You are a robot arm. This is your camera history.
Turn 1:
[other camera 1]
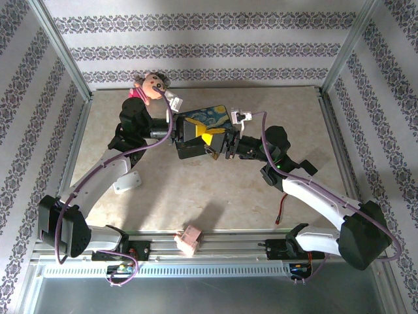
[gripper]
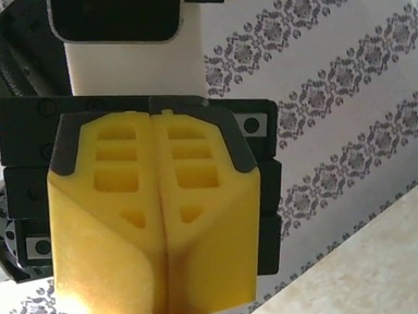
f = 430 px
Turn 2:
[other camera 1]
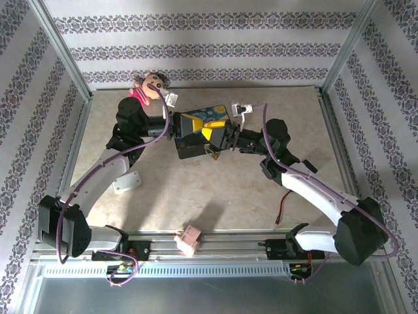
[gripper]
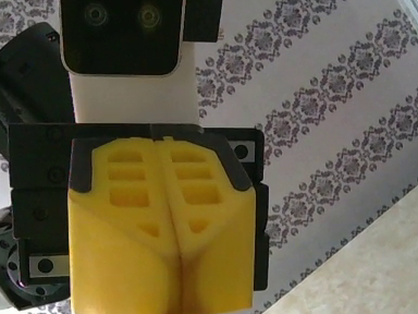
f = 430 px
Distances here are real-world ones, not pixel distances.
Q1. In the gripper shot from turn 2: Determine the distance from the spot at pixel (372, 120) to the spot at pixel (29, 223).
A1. 716 millimeters

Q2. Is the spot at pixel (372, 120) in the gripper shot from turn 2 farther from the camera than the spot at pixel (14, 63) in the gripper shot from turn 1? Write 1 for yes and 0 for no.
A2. 1

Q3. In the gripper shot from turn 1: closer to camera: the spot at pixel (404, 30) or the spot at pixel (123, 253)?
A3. The spot at pixel (123, 253)

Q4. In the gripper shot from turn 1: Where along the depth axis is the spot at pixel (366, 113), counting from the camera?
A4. 769 millimeters

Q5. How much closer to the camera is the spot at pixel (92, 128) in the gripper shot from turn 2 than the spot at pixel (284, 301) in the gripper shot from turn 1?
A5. 513 millimeters

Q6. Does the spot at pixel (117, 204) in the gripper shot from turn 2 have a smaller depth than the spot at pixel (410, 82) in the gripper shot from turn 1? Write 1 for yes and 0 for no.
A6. 1

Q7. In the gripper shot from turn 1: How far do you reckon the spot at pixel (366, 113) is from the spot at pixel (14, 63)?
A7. 670 millimeters

